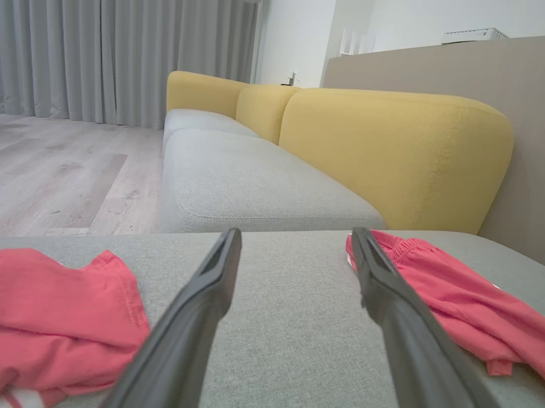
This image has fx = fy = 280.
Guess how far the point at <201, 179> is from the lens.

about 28.4 inches

What is the direct line distance between the point at <140, 123> and the point at <12, 303>?

about 139.8 inches

What margin of depth does the point at <452, 202> have over the point at <12, 303>?

about 20.7 inches

What's the length of the vector from the point at <201, 179> to the point at <247, 374>?

about 22.7 inches

